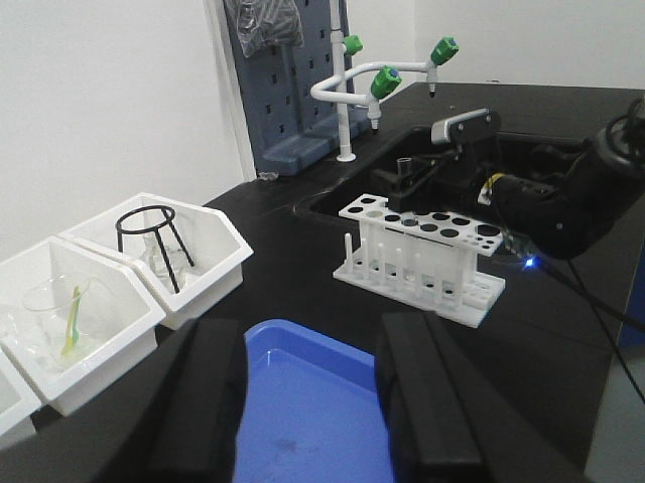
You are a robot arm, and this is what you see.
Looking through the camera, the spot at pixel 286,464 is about 0.481 m away.
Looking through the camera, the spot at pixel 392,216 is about 0.684 m away.
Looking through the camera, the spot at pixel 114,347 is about 0.567 m away.
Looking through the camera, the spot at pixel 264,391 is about 0.561 m away.
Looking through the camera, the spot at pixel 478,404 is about 0.082 m away.
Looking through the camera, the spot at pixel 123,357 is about 0.599 m away.
